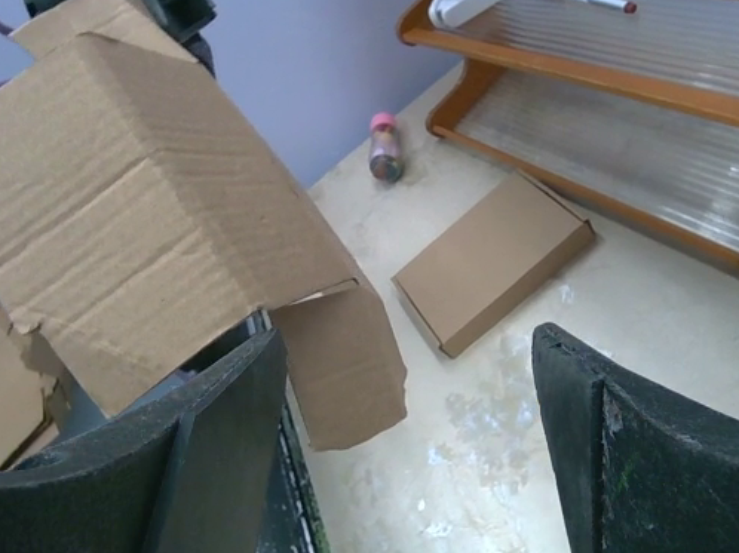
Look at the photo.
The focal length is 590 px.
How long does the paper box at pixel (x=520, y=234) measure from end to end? 203 mm
